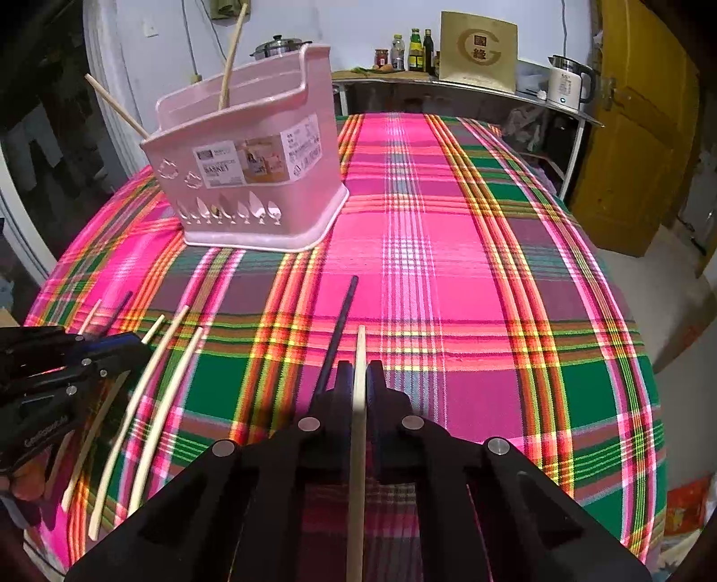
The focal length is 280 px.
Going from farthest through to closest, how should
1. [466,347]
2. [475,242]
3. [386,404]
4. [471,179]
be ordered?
[471,179]
[475,242]
[466,347]
[386,404]

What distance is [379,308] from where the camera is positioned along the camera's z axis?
0.510ft

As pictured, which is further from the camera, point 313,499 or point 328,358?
point 328,358

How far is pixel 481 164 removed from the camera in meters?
0.268

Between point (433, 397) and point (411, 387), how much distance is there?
0.012 meters

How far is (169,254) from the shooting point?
8.43 inches

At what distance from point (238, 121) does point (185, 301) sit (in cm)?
12.9

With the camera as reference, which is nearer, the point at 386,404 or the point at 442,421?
the point at 386,404

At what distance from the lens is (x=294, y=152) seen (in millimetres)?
144

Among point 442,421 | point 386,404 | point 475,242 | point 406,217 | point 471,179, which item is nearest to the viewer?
point 386,404

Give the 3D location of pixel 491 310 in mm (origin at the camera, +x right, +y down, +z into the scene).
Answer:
(78, 6, 147)

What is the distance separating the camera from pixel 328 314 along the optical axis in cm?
15.6

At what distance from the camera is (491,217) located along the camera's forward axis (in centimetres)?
20.1

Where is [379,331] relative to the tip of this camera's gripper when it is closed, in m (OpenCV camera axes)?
(0.011, -0.020, 0.017)

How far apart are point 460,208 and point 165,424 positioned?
263 millimetres

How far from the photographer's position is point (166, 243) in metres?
0.226

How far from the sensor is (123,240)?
25.4cm

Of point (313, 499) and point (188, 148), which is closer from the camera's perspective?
point (313, 499)

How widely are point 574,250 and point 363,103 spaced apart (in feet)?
4.319

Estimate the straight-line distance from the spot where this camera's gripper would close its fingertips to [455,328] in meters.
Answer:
0.058

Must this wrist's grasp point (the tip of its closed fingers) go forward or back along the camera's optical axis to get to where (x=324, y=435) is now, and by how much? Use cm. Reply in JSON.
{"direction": "back", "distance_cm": 5.4}

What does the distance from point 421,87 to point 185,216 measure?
1325mm

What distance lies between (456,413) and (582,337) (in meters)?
0.098

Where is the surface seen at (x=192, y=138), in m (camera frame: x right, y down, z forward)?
(-0.107, -0.106, 0.132)

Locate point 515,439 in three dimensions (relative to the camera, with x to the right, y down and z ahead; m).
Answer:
(0.074, 0.065, 0.102)

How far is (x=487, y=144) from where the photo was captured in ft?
1.023

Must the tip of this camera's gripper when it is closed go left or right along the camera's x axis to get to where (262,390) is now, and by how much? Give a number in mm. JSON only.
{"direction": "left", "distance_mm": 49}
